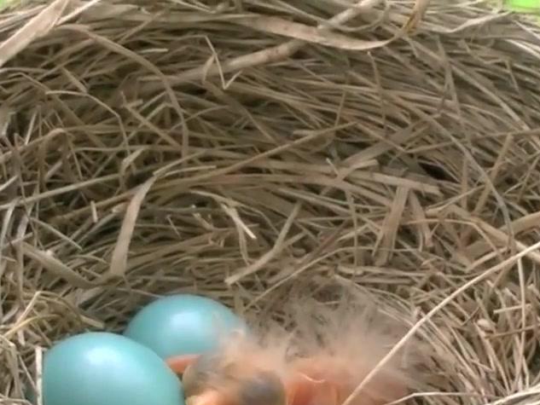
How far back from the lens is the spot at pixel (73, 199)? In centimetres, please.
33.1 centimetres
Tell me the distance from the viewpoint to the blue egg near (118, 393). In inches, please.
10.9 inches
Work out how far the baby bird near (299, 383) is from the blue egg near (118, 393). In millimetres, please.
39 millimetres
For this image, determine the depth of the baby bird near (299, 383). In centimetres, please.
30.3 centimetres
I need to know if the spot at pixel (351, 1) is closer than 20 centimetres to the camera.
nope
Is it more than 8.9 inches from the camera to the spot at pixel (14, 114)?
yep
